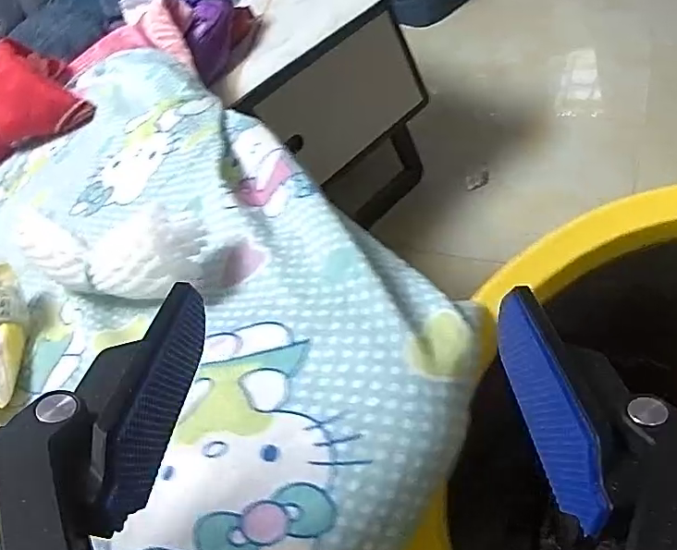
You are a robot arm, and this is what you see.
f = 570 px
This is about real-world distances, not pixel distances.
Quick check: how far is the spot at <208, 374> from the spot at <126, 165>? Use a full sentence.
The distance of the spot at <208, 374> from the spot at <126, 165> is about 23.8 centimeters.
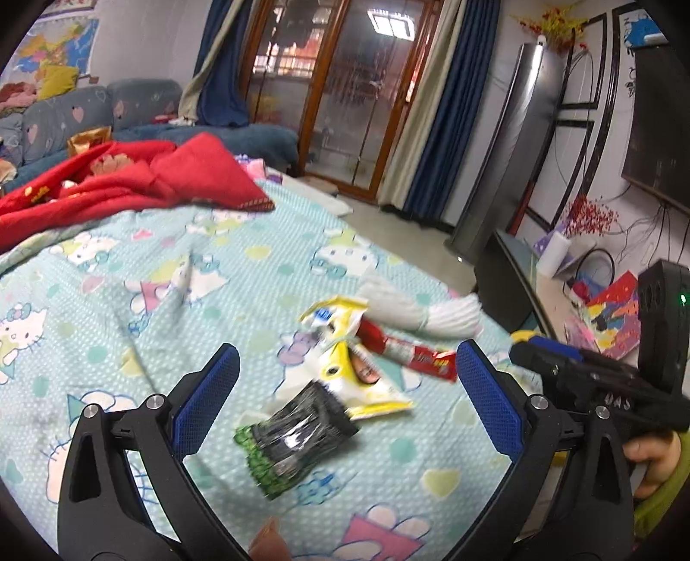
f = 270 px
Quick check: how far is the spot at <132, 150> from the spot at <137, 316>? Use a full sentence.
The distance of the spot at <132, 150> from the spot at <137, 316> is about 40.1 centimeters.
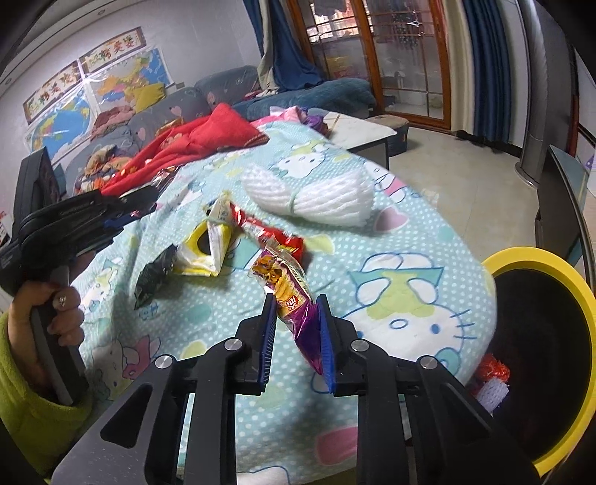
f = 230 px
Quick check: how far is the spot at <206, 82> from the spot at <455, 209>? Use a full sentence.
The distance of the spot at <206, 82> from the spot at <455, 209> is about 287.7 centimeters.
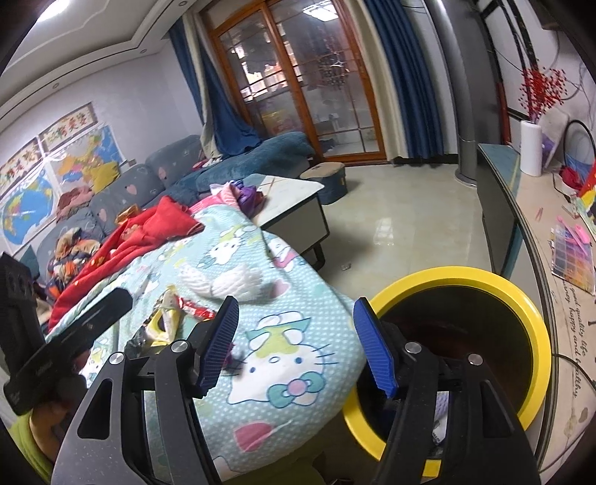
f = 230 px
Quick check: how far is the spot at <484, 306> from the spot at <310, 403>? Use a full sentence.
The distance of the spot at <484, 306> from the spot at <310, 403> is about 26.8 centimeters.
